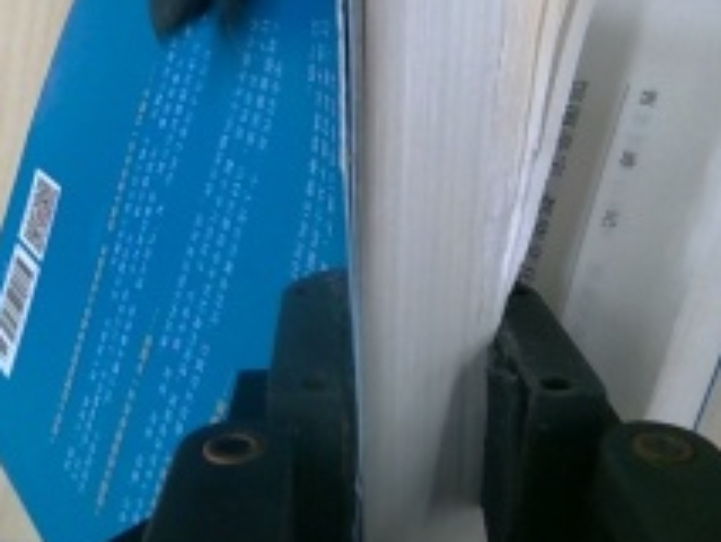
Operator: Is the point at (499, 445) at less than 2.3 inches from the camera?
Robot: no
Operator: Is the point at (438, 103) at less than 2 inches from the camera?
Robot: no
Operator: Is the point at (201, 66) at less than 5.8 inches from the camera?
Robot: no
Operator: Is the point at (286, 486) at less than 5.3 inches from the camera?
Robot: yes
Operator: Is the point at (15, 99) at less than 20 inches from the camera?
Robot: yes
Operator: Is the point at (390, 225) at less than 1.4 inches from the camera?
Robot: no
